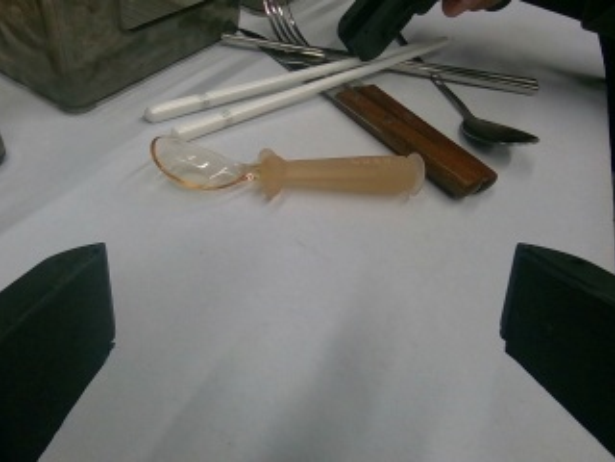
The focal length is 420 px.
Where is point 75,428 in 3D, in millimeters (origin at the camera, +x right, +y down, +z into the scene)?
(-66, 57, 113)

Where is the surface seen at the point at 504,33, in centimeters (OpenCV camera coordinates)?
(18.7, -18.9, 41.5)

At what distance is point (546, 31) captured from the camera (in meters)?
0.447

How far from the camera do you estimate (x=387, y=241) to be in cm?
19.2

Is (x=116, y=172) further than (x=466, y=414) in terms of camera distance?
Yes

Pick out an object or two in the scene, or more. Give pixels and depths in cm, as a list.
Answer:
- translucent amber spoon [295, 172]: 19.6 cm

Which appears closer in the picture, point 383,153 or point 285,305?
point 285,305

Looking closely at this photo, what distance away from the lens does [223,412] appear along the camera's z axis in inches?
4.96

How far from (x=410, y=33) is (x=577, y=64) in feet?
0.527

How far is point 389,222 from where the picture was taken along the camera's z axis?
200 millimetres

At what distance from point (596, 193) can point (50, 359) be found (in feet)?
0.950

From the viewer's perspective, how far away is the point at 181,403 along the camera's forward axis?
124 millimetres

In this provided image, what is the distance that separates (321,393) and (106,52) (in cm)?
18.4

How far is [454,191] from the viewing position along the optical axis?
217 mm

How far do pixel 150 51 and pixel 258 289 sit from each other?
0.503 ft

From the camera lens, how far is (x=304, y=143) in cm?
22.5

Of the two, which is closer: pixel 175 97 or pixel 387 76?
pixel 175 97

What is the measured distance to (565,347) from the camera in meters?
0.078
